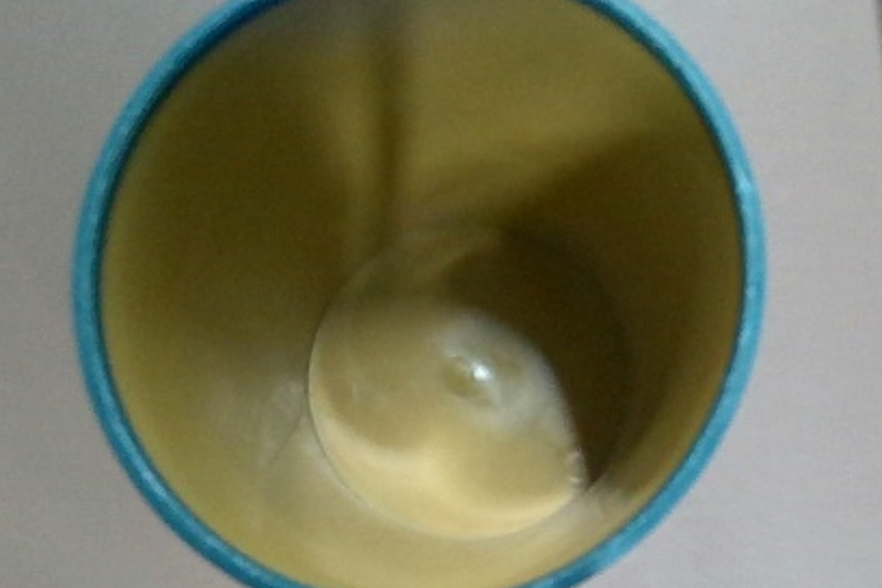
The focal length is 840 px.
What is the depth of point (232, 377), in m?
0.139
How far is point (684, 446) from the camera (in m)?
0.105
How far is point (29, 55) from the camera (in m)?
0.286
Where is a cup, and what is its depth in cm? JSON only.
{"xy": [418, 247], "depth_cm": 19.3}
